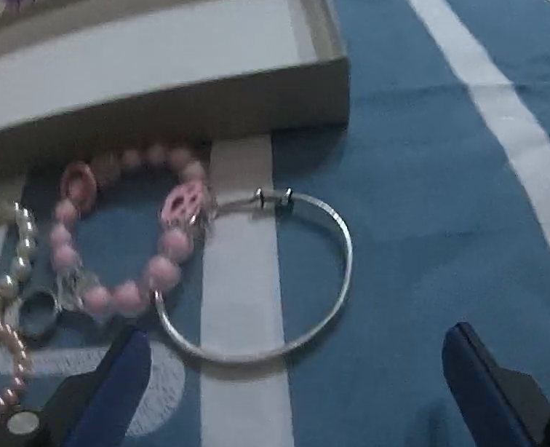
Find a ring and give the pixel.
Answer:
(37, 314)

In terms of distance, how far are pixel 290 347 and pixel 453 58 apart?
0.187 meters

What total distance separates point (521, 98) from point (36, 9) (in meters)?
0.380

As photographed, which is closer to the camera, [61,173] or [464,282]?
[464,282]

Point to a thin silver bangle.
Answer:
(346, 252)

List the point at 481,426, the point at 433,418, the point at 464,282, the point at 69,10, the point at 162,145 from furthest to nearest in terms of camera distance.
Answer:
1. the point at 69,10
2. the point at 162,145
3. the point at 464,282
4. the point at 433,418
5. the point at 481,426

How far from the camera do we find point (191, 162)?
0.611 ft

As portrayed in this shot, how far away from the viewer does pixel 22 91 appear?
0.273m

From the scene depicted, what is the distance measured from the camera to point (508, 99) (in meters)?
0.198

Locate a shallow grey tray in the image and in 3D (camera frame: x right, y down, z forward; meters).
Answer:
[126, 121], at (-0.066, -0.044, 0.186)

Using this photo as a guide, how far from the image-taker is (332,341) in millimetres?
135

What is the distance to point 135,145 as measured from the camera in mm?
198

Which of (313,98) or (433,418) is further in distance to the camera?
(313,98)

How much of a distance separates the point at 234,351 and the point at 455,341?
69 millimetres

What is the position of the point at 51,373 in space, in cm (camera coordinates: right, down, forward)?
(-8.0, 5.3, 13.9)

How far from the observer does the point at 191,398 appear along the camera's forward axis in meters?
0.129

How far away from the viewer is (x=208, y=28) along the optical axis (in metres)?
0.282

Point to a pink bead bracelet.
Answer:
(116, 299)

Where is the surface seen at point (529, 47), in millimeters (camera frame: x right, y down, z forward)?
(157, -110, 231)

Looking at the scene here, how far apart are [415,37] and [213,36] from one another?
128 millimetres

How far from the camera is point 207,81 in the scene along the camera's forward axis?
0.570ft
